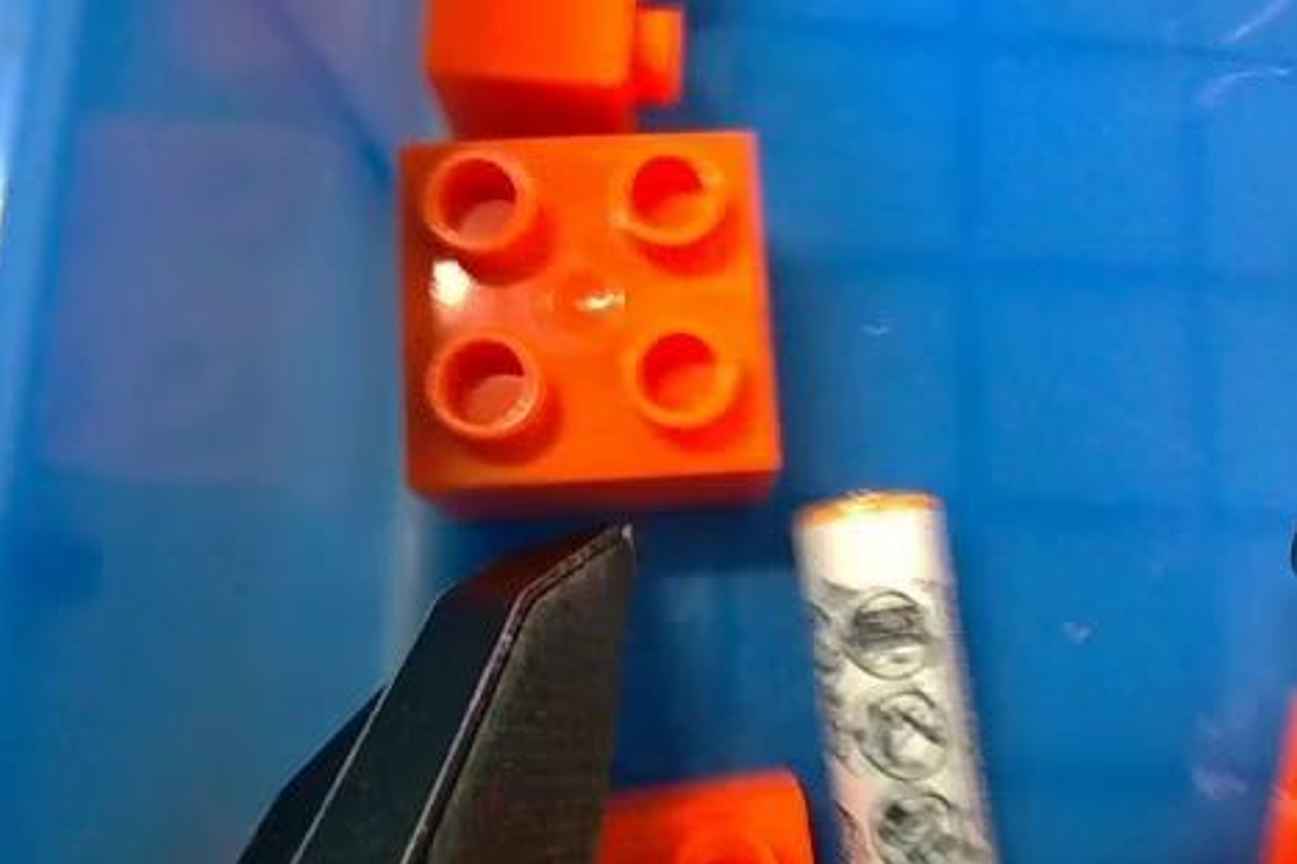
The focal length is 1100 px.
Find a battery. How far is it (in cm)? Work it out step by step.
Position in the image: (904, 765)
Opposite edges: (832, 784), (975, 763)
Apparent size = sqrt((975 - 832)^2 + (784 - 763)^2) = 145 px
Actual size: about 1.3 cm
Distance from the camera = focal length * actual size / apparent size = 1100 * 1.3 / 145 = 9.9 cm
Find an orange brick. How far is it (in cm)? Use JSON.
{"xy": [587, 351], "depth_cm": 9.4}
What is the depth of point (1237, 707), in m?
0.11
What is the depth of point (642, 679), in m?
0.11
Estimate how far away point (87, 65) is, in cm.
6.5
